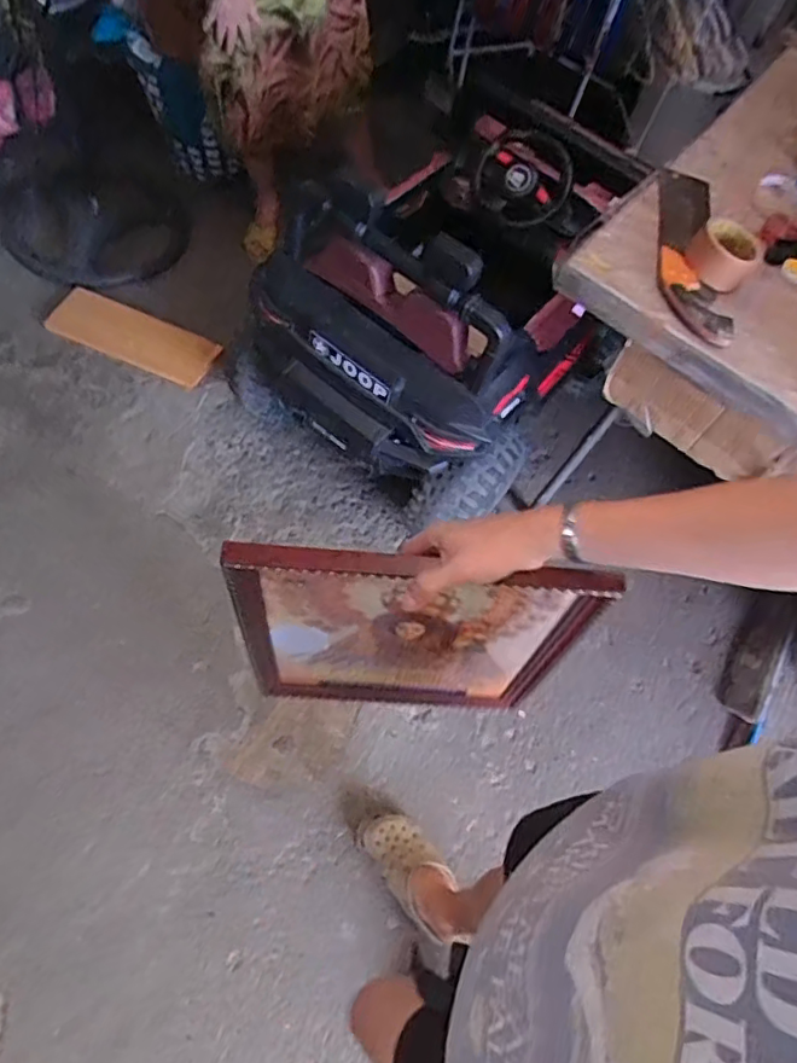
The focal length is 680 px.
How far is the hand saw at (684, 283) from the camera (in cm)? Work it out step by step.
Edge pixels: (672, 171), (704, 342)
Physical span ≈ 25.2 cm
Span in pixels = √((704 − 672)² + (342 − 171)²) = 174 px
Depth = focal length × physical span / span in pixels = 680 × 25.2 / 174 = 98.5 cm
